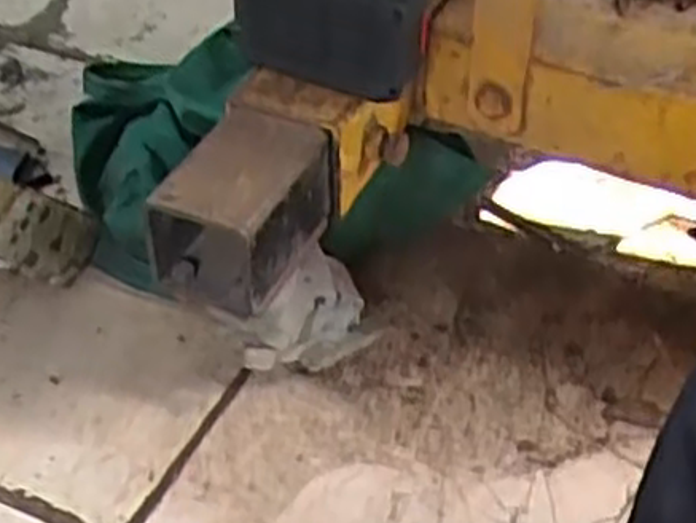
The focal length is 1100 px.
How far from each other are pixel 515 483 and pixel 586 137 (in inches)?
8.13

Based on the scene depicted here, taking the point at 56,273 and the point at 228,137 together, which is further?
the point at 56,273

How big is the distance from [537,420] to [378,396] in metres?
0.096

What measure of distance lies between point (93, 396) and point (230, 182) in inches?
7.47

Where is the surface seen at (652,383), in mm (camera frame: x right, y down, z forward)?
(183, 73, 669)

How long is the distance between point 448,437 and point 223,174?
0.689 ft

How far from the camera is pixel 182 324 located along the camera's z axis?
70.5cm

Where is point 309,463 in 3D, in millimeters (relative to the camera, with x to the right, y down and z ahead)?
(-22, 116, 639)

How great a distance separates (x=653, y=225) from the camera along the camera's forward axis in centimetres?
78.2

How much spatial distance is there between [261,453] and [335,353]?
0.240 feet

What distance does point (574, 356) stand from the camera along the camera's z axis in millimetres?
693

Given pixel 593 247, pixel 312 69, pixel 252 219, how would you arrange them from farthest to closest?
pixel 593 247
pixel 312 69
pixel 252 219

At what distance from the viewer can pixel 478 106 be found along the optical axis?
0.670m

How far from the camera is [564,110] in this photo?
0.651 m

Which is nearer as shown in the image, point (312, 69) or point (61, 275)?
point (312, 69)

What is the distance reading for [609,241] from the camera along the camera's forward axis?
2.499 feet

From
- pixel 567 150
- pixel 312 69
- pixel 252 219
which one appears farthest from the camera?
pixel 567 150

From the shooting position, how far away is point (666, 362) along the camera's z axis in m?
0.680

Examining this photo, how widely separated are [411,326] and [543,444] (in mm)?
119

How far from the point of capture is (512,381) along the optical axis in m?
0.678

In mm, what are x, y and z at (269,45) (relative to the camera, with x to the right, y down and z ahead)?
(-43, -118, 599)

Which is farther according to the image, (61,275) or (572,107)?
(61,275)

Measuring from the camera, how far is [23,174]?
2.696ft
